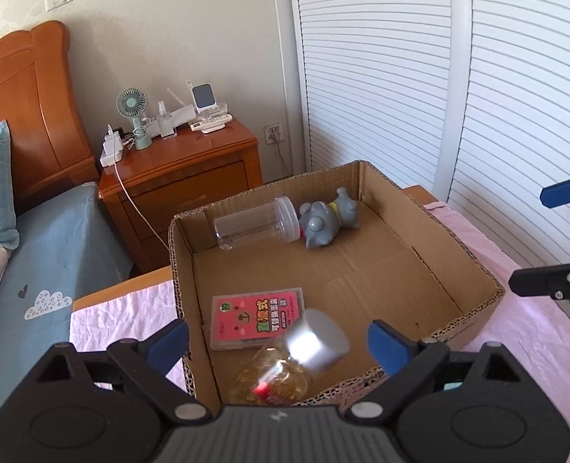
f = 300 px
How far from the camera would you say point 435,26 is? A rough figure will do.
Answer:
around 19 inches
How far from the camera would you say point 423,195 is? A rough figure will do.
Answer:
around 17 inches
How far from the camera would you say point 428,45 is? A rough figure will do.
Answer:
around 20 inches
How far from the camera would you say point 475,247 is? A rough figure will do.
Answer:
around 13 inches
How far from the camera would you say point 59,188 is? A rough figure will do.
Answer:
around 31 inches
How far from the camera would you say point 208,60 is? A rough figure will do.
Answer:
around 39 inches
